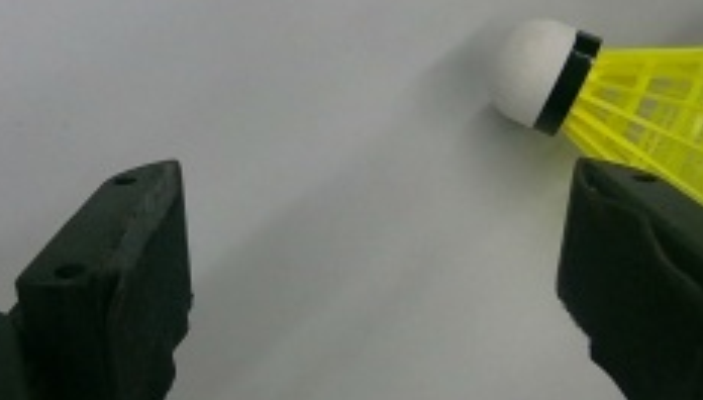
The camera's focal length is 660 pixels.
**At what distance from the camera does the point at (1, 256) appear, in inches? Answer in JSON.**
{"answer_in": 6.5}

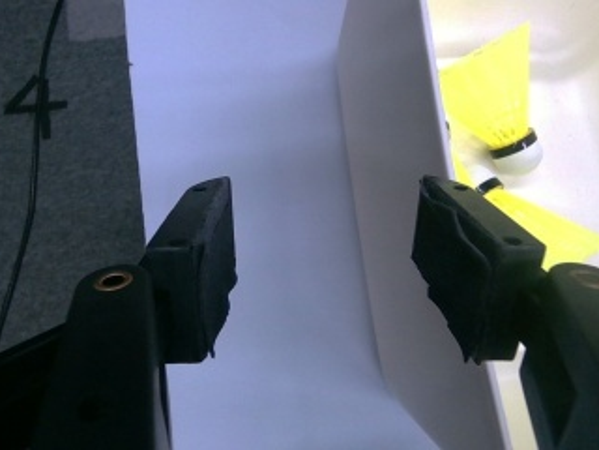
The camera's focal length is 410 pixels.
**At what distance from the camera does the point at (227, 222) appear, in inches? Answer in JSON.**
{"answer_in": 3.9}

